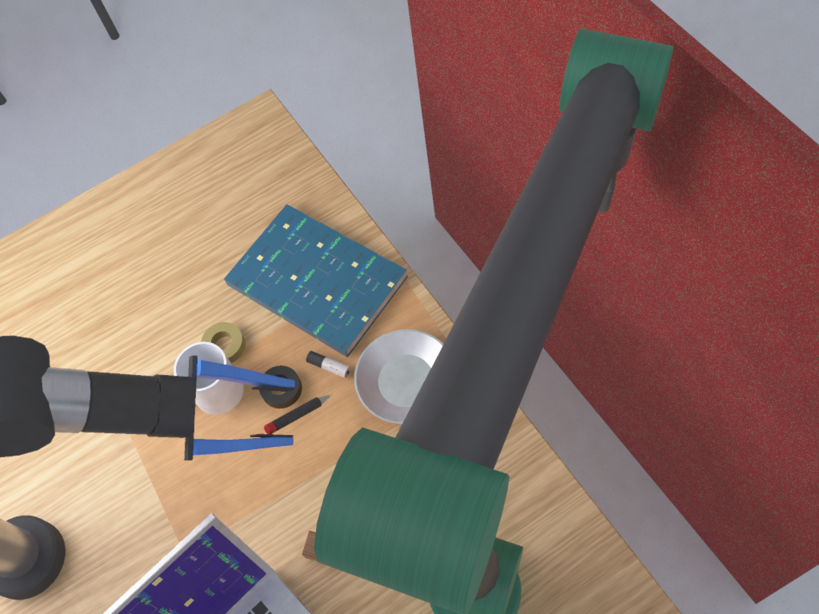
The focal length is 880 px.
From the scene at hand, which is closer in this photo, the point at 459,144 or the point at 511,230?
the point at 511,230

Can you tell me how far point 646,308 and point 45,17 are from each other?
2.169 m

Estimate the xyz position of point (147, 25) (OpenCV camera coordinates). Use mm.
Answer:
(-790, -850, 2664)

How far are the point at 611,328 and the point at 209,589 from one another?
0.879 meters

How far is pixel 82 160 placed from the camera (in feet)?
8.030

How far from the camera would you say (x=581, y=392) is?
6.544ft

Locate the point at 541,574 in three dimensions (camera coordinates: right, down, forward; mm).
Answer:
(170, 345, 1140)

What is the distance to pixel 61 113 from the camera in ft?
8.313

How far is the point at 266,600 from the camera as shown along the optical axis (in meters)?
1.146

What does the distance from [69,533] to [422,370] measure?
1.778 ft

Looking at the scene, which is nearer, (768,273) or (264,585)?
(768,273)

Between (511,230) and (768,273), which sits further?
(768,273)

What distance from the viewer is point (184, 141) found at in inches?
60.06

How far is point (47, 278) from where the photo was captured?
1.423 m

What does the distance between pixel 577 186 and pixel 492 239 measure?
3.913 ft

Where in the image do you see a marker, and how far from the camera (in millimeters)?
(295, 414), 1009 millimeters

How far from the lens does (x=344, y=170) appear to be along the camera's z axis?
2345 mm

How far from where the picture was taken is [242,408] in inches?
50.62
